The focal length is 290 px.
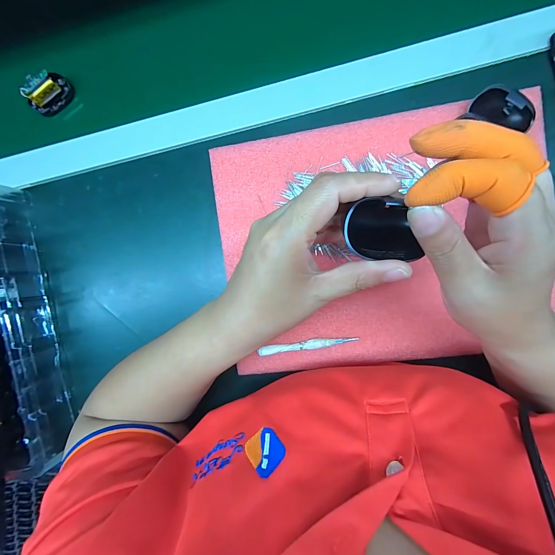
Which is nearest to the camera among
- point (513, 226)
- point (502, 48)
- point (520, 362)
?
point (513, 226)

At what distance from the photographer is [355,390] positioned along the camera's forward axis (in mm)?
224

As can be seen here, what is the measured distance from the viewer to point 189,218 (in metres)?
0.347

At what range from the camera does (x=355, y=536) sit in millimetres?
149

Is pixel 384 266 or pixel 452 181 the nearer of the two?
pixel 452 181

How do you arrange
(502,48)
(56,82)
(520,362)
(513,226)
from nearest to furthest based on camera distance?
(513,226), (520,362), (502,48), (56,82)

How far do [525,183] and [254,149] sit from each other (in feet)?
0.844

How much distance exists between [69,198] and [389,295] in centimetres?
40.1

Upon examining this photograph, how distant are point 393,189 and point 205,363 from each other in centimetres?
16.8

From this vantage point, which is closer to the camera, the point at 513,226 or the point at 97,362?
the point at 513,226

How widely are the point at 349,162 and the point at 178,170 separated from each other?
19.7 cm

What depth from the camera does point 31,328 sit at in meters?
0.342

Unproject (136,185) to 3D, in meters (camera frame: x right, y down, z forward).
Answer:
(-0.171, -0.112, 0.350)

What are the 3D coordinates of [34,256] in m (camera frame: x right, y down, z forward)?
(-0.299, -0.025, 0.354)

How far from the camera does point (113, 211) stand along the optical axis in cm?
36.0

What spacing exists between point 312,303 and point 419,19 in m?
0.951

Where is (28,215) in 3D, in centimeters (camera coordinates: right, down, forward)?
(-30.9, -7.6, 35.6)

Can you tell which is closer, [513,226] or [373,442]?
[513,226]

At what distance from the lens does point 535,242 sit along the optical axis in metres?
0.139

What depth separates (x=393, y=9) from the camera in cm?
77.1

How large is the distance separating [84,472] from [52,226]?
0.972 feet

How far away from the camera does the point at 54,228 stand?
1.195 feet

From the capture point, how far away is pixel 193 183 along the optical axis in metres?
0.341
